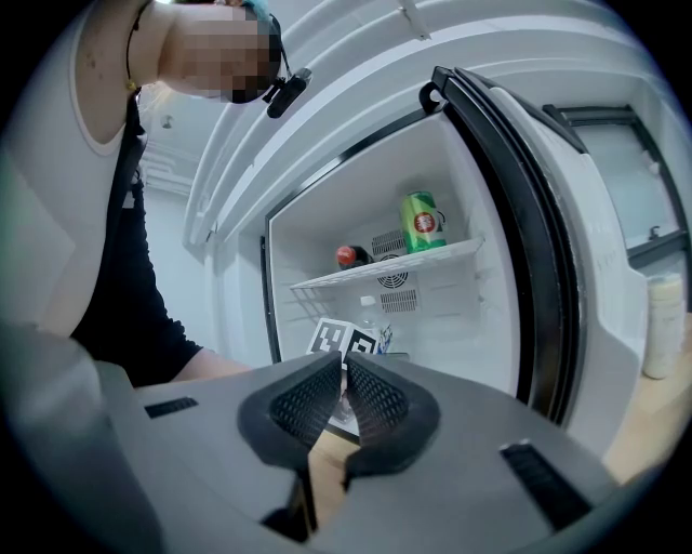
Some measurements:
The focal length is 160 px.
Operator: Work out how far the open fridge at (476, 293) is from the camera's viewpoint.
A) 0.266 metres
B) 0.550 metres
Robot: A) 0.266 metres
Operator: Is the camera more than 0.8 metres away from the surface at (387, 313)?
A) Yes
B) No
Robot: B) No
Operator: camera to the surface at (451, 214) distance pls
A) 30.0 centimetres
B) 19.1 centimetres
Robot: A) 30.0 centimetres
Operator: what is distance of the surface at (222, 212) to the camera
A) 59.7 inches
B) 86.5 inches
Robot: A) 59.7 inches
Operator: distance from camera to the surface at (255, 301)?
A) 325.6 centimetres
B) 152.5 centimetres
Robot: B) 152.5 centimetres
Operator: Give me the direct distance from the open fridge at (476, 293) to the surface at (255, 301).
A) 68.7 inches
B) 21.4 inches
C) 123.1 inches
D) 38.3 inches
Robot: A) 68.7 inches
